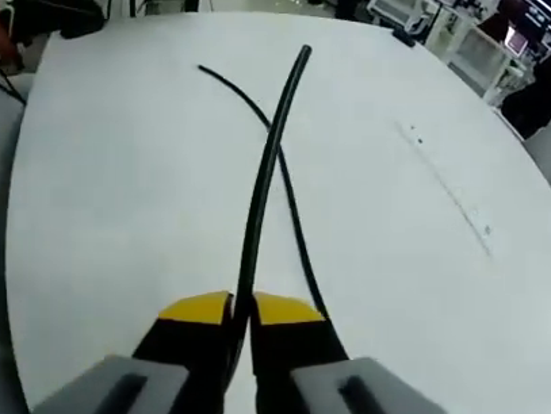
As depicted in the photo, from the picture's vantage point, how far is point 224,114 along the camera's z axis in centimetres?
35.4

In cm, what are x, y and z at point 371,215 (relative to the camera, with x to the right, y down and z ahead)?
(11.3, 1.2, 32.4)

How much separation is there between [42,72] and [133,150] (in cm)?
27.4

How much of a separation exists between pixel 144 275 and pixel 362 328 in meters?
0.202

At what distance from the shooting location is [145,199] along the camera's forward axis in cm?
25.9

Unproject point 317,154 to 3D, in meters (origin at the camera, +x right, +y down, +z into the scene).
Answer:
(0.054, -0.065, 0.357)

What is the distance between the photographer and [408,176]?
384mm

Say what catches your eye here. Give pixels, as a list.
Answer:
- cable (266,158)

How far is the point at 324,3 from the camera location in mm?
3376

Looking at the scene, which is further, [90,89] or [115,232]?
[90,89]

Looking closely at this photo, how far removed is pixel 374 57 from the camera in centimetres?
62.2

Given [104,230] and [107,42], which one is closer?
[104,230]

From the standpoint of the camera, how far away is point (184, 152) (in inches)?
11.99

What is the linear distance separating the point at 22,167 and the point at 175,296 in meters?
0.235

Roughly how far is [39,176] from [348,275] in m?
0.343

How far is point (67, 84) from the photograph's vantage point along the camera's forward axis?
0.314 meters

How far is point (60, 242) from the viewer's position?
0.207 m

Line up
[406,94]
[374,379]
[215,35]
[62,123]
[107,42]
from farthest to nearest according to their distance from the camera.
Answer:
[406,94]
[215,35]
[107,42]
[62,123]
[374,379]
